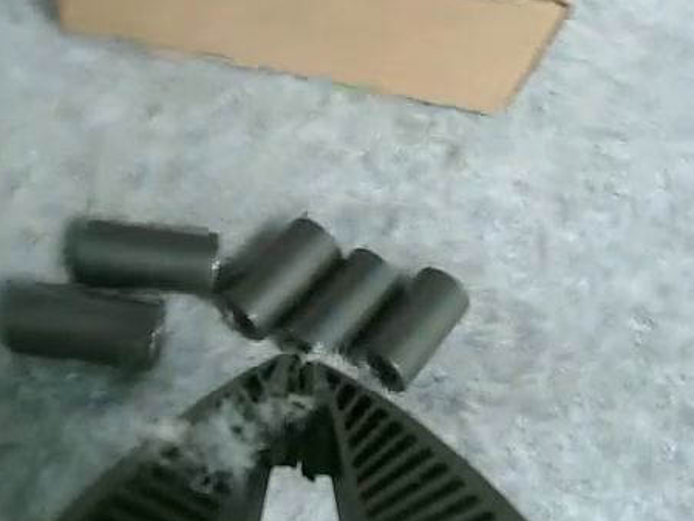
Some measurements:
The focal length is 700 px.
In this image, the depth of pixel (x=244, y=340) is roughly 18.0 cm.
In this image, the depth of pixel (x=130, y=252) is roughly 16.9 cm.
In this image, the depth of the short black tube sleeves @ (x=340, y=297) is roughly 18.0 cm.
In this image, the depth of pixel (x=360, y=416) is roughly 11.1 cm.
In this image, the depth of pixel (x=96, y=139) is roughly 19.9 cm.
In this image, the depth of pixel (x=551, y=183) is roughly 23.6 cm.
